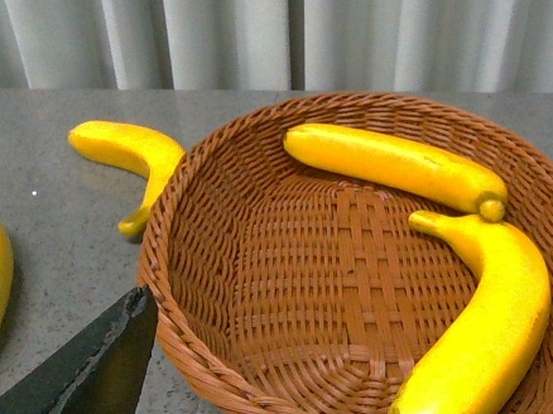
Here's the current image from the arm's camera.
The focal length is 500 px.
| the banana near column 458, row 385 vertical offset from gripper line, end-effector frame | 11 cm down |
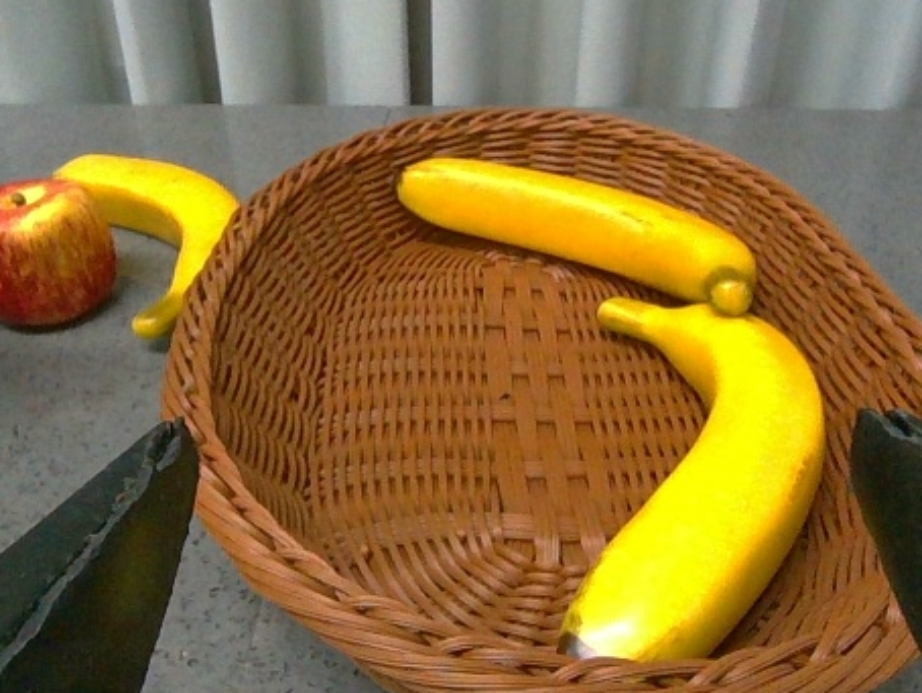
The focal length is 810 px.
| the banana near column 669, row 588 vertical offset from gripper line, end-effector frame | 11 cm down |
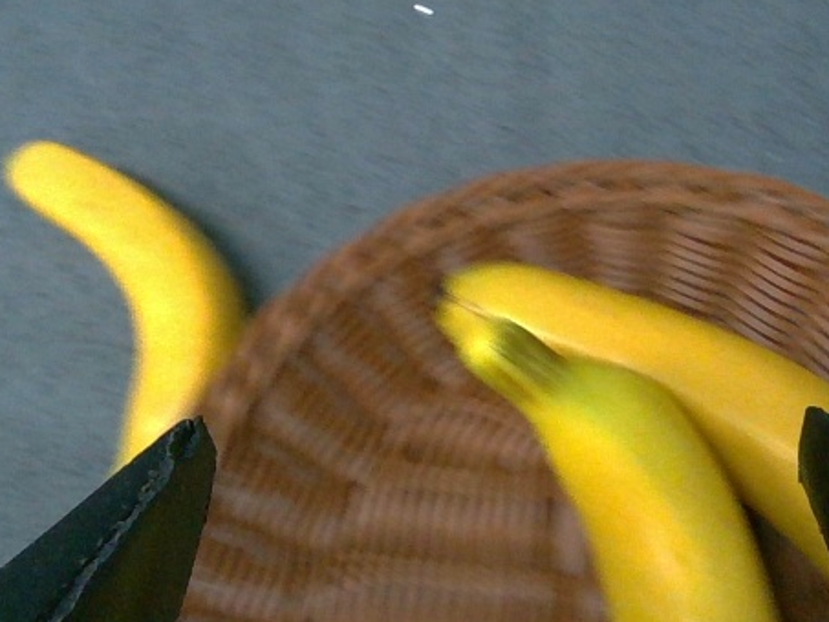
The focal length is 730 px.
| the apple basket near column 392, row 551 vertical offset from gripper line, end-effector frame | 12 cm down |
